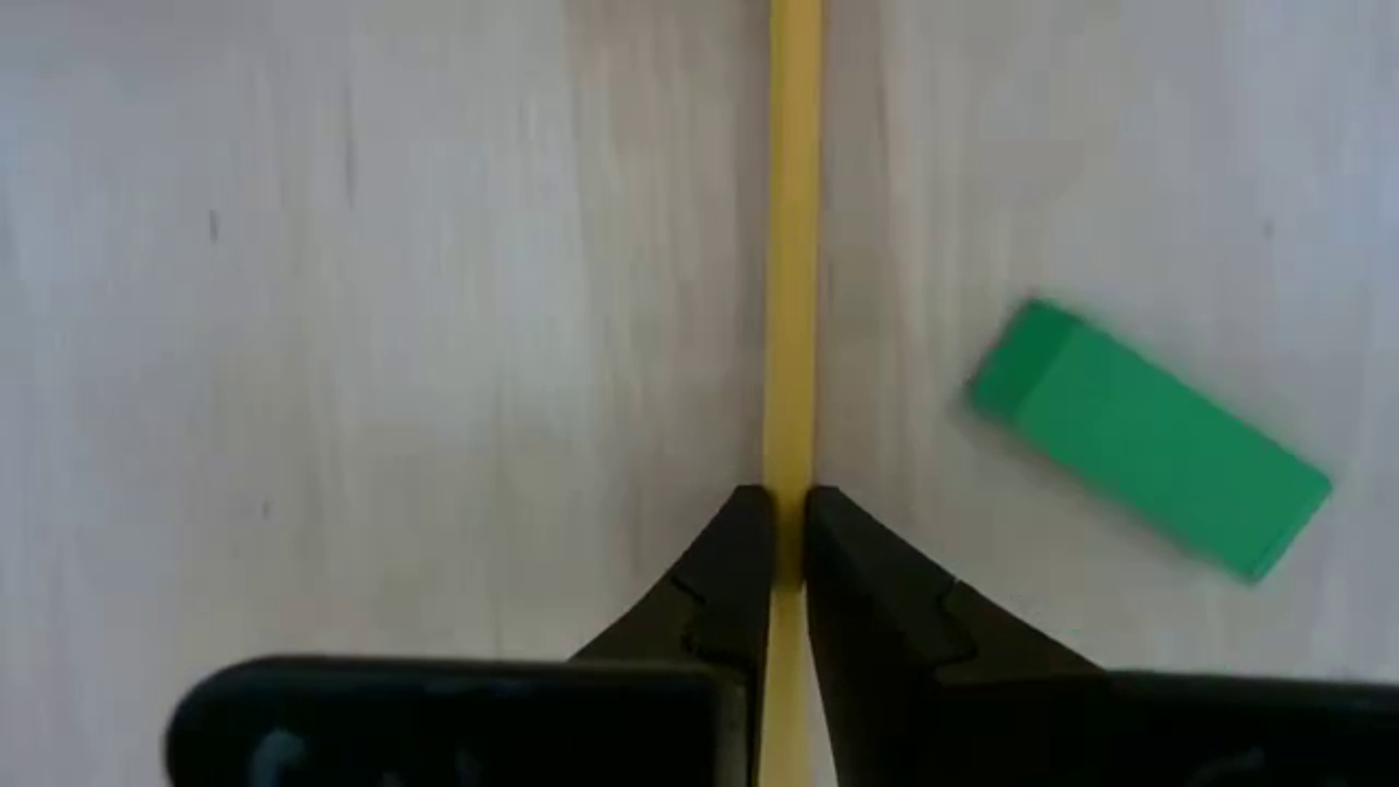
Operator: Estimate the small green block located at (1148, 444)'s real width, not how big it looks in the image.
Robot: 0.8 inches
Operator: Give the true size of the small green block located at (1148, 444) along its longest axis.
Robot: 2.0 inches
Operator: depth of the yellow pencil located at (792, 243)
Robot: 4.0 inches
